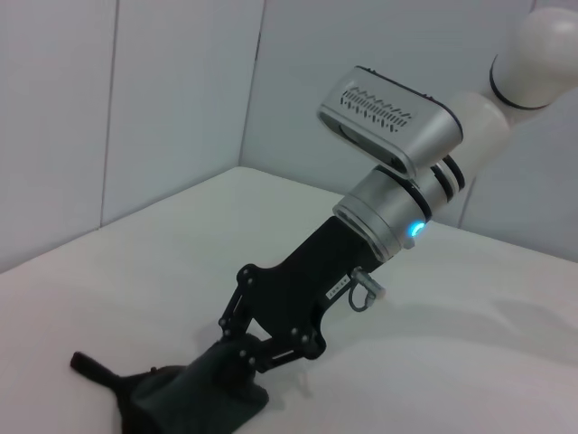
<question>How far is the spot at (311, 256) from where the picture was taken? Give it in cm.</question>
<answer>40.1</answer>
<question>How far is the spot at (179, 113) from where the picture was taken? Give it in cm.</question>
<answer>72.4</answer>
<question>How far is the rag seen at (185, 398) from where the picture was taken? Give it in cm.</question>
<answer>36.4</answer>
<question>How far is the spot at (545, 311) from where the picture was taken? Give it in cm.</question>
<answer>66.3</answer>
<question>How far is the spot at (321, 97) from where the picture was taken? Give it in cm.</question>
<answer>89.5</answer>
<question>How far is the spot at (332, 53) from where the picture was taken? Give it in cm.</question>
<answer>86.9</answer>
